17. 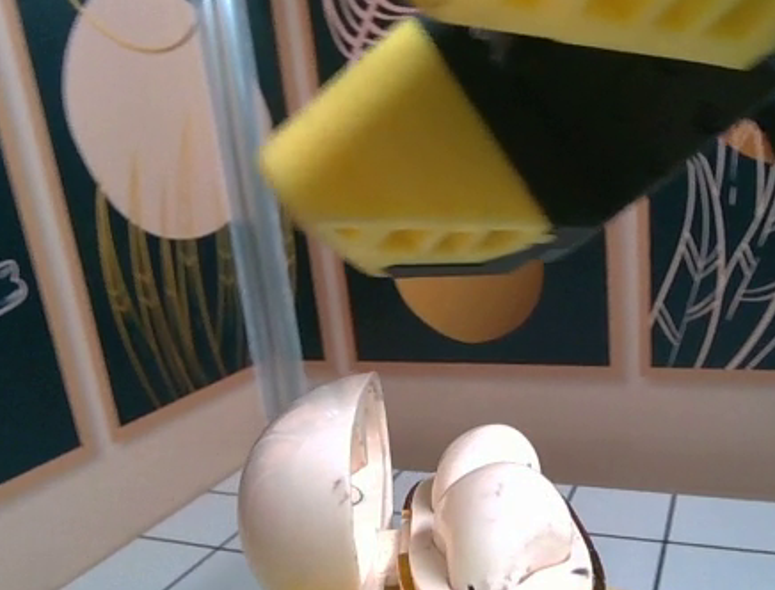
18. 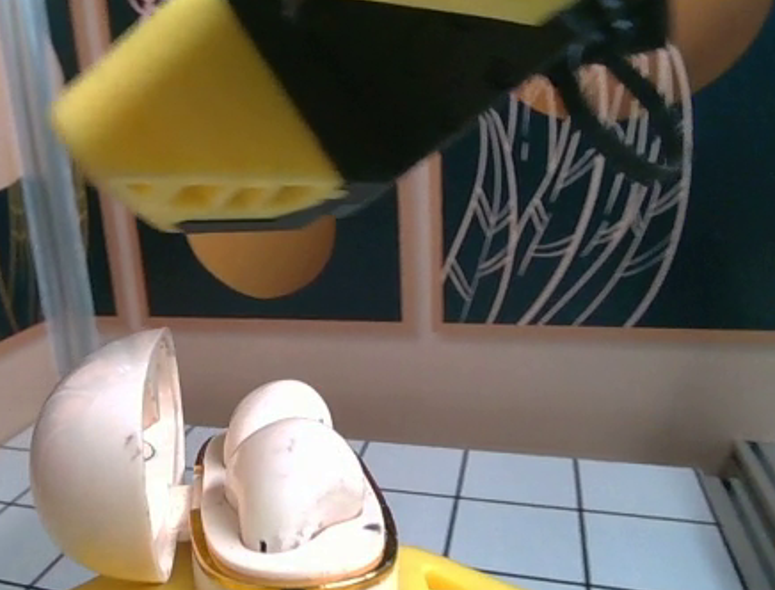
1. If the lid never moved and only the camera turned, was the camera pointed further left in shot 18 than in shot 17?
no
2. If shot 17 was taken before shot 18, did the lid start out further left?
no
